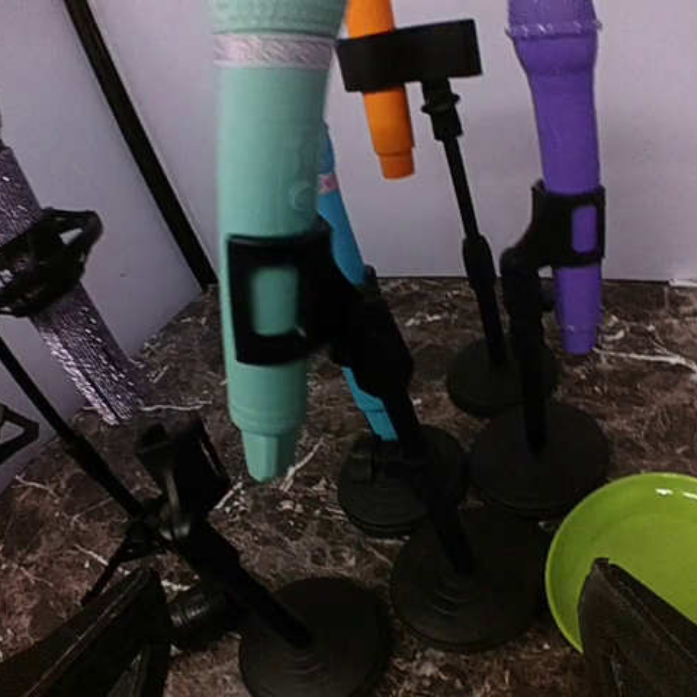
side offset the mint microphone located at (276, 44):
0.027 m to the left
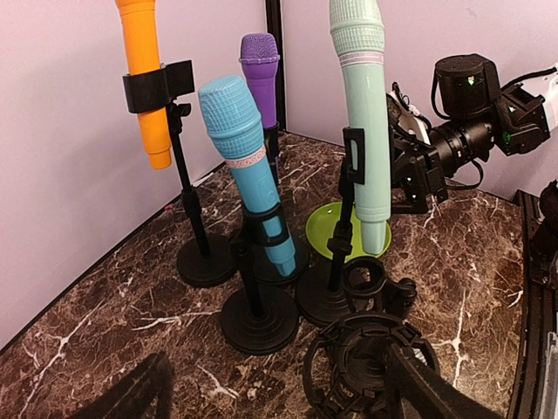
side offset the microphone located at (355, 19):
0.060 m to the right
